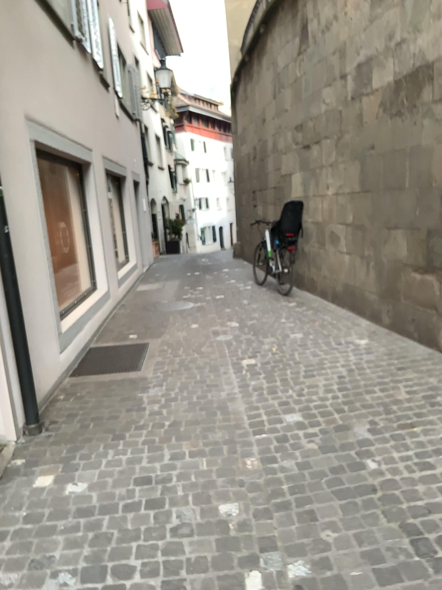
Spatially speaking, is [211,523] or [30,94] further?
[30,94]

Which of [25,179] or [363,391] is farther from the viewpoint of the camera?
[25,179]

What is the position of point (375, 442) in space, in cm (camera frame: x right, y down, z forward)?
(87, 85, 283)

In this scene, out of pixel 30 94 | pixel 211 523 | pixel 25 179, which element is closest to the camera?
pixel 211 523

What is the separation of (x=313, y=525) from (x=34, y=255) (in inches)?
110

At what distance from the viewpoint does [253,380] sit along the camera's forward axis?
13.2ft

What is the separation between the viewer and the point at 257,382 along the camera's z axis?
3951 millimetres

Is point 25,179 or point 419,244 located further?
point 419,244

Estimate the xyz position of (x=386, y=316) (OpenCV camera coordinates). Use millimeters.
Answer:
(1627, 222, 4898)

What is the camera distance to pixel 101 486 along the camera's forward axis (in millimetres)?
2646

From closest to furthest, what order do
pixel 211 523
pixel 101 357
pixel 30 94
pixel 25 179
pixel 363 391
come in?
pixel 211 523 → pixel 363 391 → pixel 25 179 → pixel 30 94 → pixel 101 357

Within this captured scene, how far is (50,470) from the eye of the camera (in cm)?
284

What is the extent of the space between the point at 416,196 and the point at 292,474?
2800mm

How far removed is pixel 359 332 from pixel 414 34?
2.66 m

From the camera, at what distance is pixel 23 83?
405 cm

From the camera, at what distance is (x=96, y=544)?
86.8 inches

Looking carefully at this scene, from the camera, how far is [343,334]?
488cm

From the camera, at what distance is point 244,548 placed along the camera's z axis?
7.01 feet

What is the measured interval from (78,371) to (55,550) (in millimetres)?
2510

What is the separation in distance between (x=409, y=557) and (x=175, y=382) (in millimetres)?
2430

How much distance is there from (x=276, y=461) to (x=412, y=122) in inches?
123

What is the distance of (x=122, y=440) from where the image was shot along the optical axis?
3.15 meters

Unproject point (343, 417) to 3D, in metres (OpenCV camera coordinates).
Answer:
(0.78, 0.79, 3.18)
